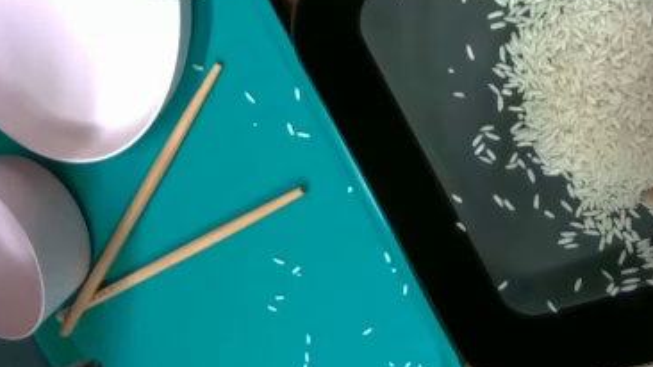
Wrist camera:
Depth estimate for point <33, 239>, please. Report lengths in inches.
13.3 inches.
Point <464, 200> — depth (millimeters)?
258 millimeters.
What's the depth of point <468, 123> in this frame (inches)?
9.7 inches.
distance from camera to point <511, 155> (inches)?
9.5 inches.
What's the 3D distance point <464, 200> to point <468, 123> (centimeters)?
3.6 centimeters.
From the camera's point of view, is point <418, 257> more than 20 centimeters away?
Yes.
